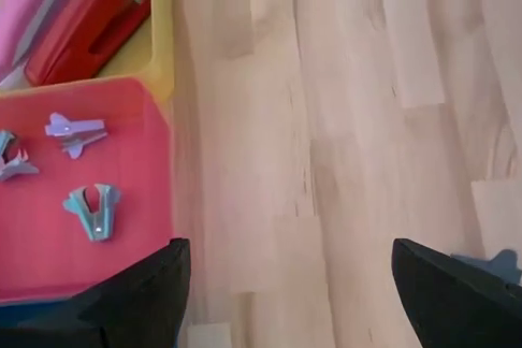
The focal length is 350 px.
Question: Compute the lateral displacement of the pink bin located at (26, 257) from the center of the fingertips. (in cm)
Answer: 25.8 cm to the left.

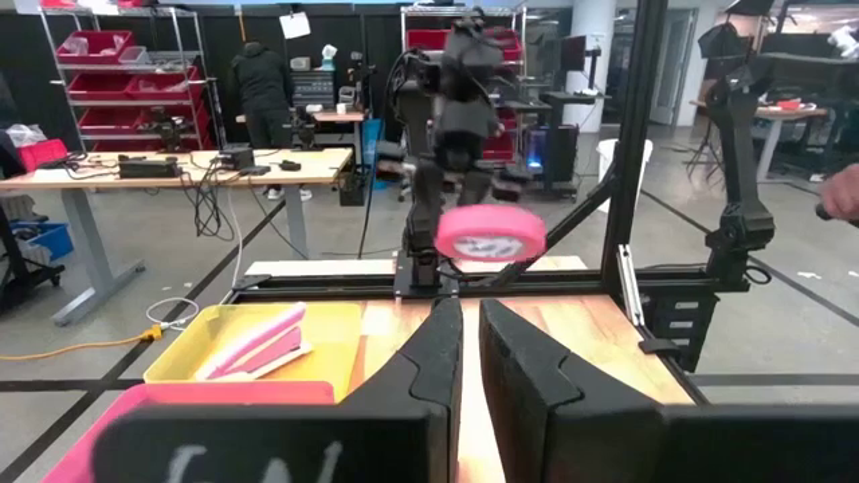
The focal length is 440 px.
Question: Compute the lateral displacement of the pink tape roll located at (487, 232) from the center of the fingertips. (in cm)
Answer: 4.3 cm to the right.

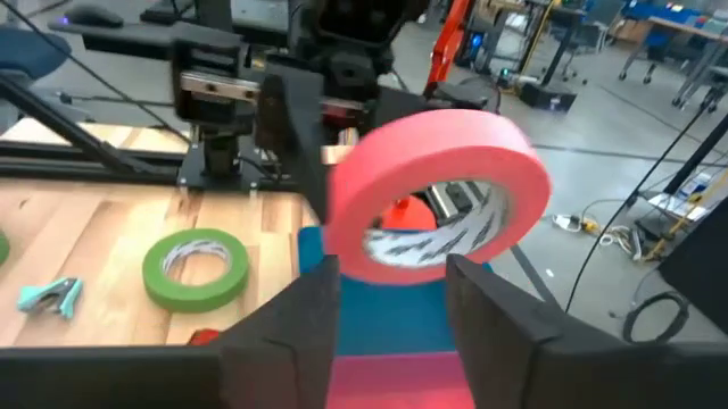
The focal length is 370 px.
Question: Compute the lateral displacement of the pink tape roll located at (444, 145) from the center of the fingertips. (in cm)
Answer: 2.4 cm to the right.

